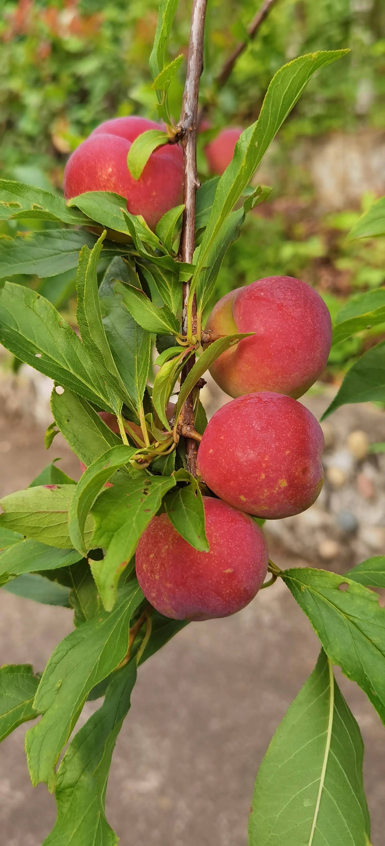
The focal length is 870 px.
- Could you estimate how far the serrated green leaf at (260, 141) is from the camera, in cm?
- ~29.9 centimeters.
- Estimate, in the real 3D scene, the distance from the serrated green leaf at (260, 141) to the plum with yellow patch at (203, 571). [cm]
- ~15.8 centimeters.
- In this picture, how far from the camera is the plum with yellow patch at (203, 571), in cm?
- ~33.4 centimeters.
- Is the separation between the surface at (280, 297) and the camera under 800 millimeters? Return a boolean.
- True
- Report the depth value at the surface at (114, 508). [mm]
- ~293 millimeters.
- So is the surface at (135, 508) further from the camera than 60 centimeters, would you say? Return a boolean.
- False
